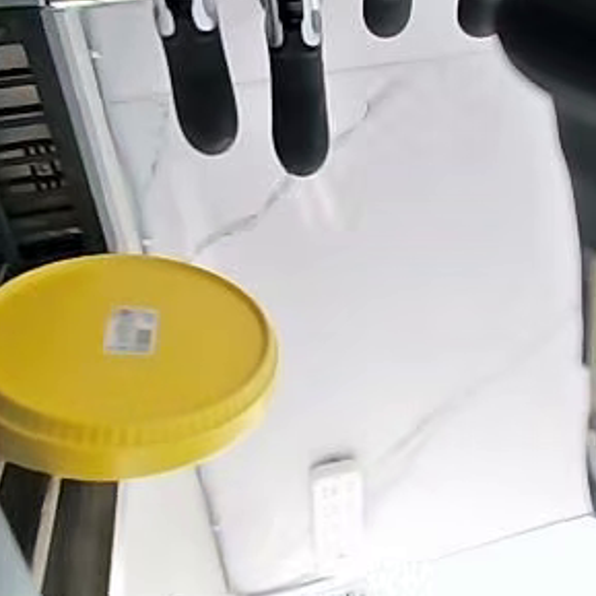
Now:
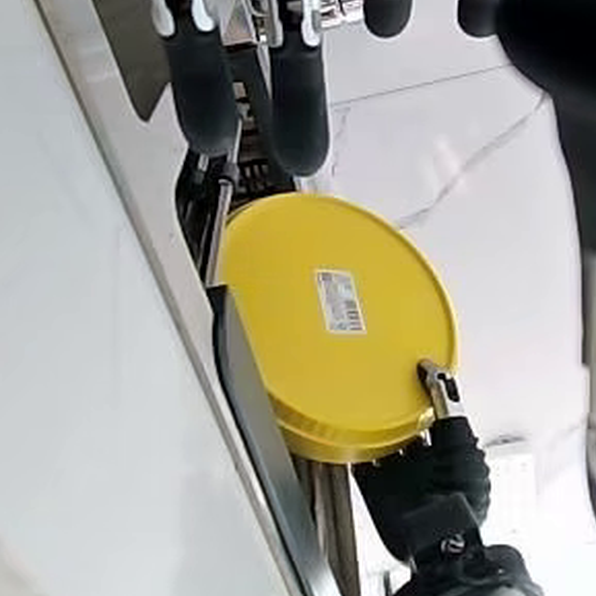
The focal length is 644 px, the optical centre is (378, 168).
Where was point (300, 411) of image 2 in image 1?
[47, 408]
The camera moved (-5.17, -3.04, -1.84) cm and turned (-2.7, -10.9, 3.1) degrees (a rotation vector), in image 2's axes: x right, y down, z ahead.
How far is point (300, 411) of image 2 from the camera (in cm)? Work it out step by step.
Match in image 1: (47, 408)
Lens distortion: small
Without the rotation = (47, 408) rotated by (2.7, 10.9, -3.1) degrees = (205, 371)
Disparity in x = 205 - 300 = -95 px
Pixels from centre = 205 - 378 = -173 px
Depth = (focal length * move right - pixels from centre * move ahead) / disparity = (644 * (-5.17) - (-173) * (-1.84)) / (-95) = (-3329.48 - 318.32) / (-95) = -3647.8 / (-95) = 38.4 cm
